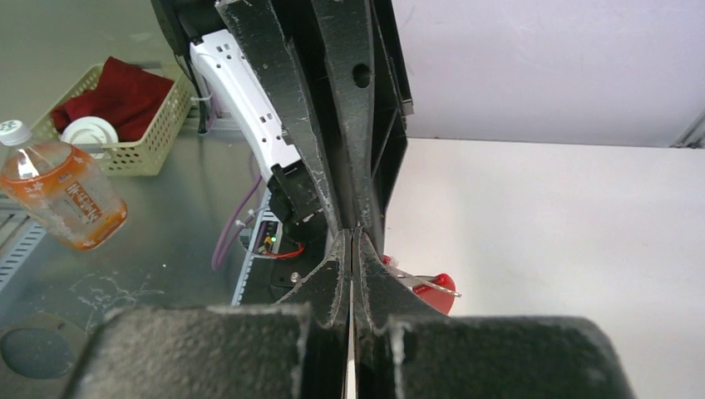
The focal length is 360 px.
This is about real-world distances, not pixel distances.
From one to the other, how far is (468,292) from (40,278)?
616 mm

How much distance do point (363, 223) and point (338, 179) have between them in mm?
22

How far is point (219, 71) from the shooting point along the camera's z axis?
438mm

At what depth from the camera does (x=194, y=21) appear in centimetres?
43.6

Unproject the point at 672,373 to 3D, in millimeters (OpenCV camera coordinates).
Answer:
(384, 211, 431)

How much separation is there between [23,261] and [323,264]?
0.653 m

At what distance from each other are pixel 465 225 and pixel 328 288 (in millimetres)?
528

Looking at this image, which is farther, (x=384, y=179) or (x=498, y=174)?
(x=498, y=174)

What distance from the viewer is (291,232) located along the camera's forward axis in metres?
0.515

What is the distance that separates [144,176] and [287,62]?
621mm

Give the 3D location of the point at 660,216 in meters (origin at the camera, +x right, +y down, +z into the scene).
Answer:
(0.509, 0.028, 0.591)

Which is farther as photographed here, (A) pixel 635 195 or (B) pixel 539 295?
(A) pixel 635 195

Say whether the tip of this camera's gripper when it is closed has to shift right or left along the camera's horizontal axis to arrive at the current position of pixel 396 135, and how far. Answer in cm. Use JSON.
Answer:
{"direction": "right", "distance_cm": 2.4}

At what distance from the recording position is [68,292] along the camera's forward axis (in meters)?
0.498

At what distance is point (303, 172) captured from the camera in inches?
17.90

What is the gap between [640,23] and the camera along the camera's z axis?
1.960ft

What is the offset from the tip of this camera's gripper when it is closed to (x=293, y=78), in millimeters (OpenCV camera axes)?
(-24, -66, -3)

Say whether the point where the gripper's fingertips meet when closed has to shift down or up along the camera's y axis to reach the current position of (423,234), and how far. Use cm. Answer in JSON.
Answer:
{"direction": "down", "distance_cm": 3.9}

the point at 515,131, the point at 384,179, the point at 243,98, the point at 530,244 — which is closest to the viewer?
the point at 384,179

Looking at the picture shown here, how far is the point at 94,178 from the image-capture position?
50.0cm

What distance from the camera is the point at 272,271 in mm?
518

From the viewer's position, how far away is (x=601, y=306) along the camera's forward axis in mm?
488

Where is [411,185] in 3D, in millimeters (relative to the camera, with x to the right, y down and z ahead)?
(101, -25, 641)

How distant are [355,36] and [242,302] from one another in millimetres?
433

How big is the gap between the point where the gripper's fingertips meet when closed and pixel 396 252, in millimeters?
410

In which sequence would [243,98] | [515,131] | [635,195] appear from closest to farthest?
[243,98] → [635,195] → [515,131]
